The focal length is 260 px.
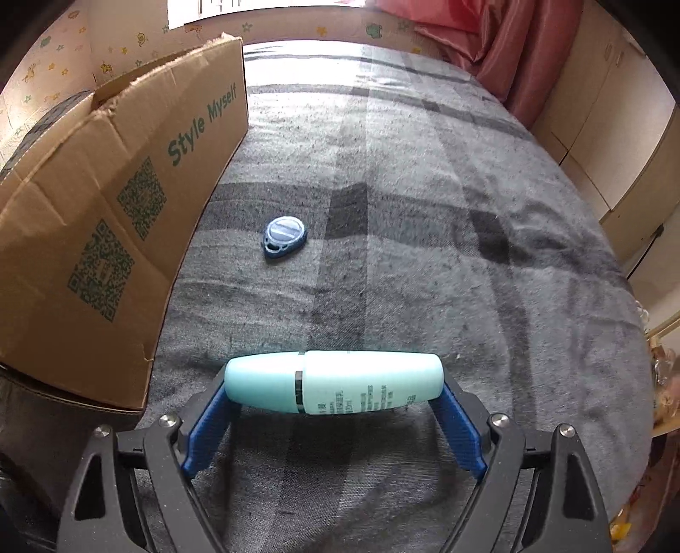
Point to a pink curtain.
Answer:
[510,51]

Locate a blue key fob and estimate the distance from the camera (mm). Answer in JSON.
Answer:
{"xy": [284, 236], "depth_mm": 158}

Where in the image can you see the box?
(106, 213)

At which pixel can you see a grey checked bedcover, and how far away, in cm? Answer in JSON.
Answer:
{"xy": [425, 213], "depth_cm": 18.1}

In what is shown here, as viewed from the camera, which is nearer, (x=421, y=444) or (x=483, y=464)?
(x=483, y=464)

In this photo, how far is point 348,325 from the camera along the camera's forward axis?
13.5cm

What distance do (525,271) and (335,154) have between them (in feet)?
0.620

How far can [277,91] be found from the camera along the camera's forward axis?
309 mm

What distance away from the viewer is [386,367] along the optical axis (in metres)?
0.092

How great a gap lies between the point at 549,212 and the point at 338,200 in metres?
0.231

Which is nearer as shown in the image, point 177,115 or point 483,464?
point 483,464

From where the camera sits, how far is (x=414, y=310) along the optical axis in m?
0.141

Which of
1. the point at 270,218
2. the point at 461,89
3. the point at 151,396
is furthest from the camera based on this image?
the point at 461,89

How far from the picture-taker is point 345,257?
6.19 inches

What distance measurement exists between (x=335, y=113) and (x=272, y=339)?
0.283 metres

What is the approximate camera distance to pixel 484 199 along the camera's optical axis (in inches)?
7.82

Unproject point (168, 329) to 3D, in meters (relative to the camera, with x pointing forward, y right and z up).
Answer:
(0.127, -0.096, -0.020)

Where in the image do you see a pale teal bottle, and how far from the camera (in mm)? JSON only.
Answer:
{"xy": [336, 374], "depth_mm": 89}

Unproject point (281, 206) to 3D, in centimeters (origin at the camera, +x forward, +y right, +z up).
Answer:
(17.8, -3.9, 6.3)

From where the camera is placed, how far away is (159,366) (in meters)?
0.115

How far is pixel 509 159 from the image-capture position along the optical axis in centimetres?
25.5

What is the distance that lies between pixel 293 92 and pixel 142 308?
373 millimetres
